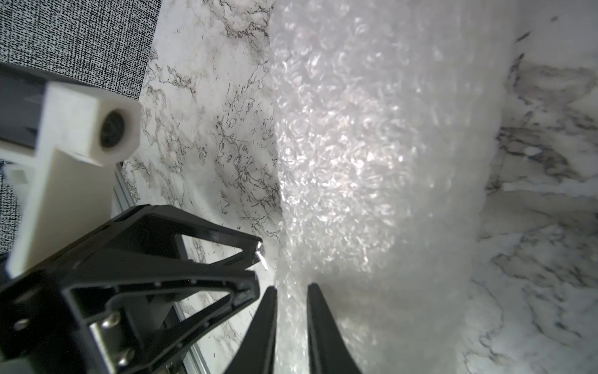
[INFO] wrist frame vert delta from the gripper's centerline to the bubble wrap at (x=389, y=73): Up 8.7 cm.
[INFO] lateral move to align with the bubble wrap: Right 3.1 cm.
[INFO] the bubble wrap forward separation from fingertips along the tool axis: 1.3 cm.
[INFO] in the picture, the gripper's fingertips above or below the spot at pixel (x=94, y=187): Below.
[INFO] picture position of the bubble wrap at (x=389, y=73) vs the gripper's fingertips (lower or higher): Higher.
